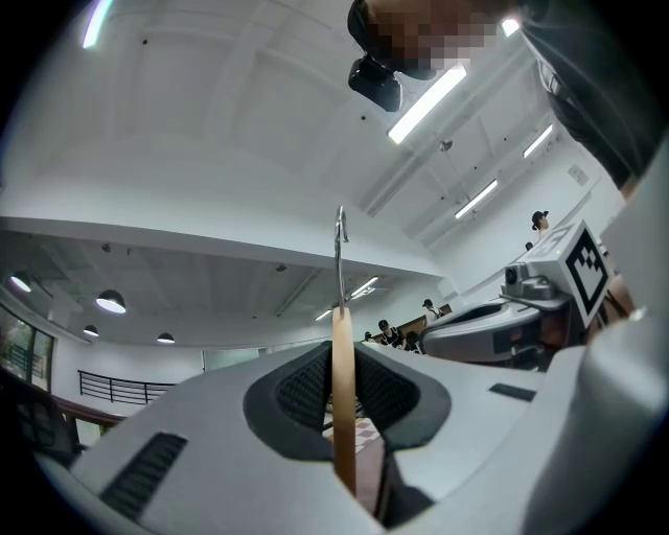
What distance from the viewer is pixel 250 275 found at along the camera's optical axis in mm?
3759

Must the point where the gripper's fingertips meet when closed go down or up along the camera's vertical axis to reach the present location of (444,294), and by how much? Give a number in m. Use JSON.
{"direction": "down", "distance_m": 0.757}

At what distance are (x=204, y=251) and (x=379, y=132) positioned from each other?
277.0 cm

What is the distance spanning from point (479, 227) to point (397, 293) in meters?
3.412

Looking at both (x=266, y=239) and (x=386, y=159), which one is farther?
(x=386, y=159)

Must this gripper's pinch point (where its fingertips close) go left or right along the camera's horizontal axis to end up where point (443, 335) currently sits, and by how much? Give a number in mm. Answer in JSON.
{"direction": "right", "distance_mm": 93}

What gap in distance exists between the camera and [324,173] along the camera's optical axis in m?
2.420

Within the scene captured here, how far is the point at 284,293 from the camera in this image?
4944mm

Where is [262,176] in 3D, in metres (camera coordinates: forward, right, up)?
(1.815, -0.996, 1.204)

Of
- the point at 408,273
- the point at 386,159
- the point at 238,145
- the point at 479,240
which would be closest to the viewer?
the point at 238,145

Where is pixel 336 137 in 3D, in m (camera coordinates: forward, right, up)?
(1.957, -0.038, 1.912)

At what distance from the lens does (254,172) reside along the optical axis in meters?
1.749

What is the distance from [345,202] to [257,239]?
199.1 cm

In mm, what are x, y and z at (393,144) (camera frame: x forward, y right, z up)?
(2182, 911, 2040)

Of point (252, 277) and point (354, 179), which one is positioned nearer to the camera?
point (354, 179)

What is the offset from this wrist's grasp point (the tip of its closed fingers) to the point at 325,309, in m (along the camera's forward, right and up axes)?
(6.442, -0.553, -1.741)

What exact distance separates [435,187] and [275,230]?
351.0cm

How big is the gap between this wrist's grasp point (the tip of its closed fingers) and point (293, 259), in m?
1.504

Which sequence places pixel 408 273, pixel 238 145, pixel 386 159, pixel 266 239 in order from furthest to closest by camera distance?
pixel 408 273 > pixel 386 159 > pixel 238 145 > pixel 266 239

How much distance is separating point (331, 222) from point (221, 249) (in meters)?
1.417

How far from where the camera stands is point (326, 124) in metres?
1.778

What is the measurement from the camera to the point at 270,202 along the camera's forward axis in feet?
5.357

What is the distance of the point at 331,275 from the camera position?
4.759 metres

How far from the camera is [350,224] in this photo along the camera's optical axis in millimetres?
2451

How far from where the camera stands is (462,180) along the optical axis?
2940 mm

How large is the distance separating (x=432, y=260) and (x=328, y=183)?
357.5 cm

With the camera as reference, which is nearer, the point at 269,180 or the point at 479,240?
the point at 269,180
